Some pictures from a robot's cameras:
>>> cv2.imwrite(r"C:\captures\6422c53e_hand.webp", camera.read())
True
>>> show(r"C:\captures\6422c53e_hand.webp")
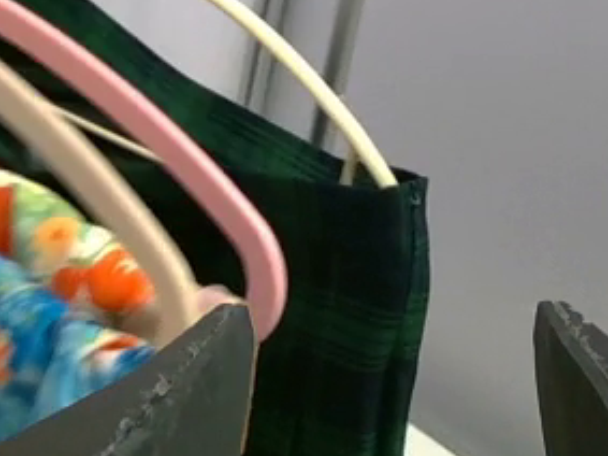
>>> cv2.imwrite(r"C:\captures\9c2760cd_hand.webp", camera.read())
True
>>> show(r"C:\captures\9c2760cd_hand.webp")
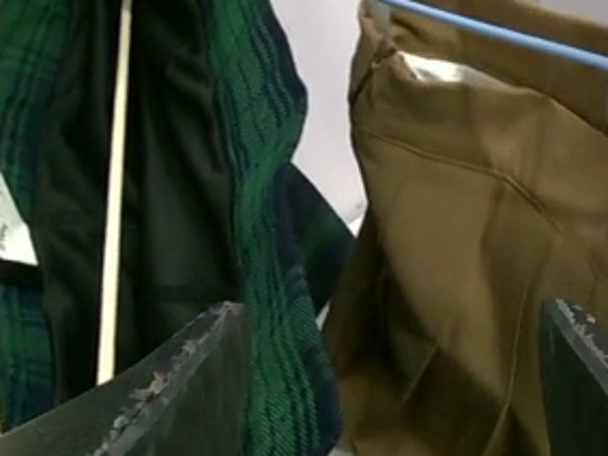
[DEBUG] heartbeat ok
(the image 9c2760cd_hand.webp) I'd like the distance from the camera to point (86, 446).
0.089 m
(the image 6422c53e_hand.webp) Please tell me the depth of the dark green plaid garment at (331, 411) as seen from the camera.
0.484 m
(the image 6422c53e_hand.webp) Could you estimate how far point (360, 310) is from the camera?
0.453 m
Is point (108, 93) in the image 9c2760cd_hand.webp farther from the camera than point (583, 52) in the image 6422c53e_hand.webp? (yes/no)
No
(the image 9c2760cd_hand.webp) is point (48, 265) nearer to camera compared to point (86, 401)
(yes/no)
No
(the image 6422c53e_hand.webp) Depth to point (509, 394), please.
0.904 m
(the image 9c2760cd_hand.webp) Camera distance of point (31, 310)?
0.279 m
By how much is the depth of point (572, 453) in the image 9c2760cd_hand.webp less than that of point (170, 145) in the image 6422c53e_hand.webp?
0.263 m
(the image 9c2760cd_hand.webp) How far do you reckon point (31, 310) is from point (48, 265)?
0.022 m
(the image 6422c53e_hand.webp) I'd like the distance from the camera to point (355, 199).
0.424 m
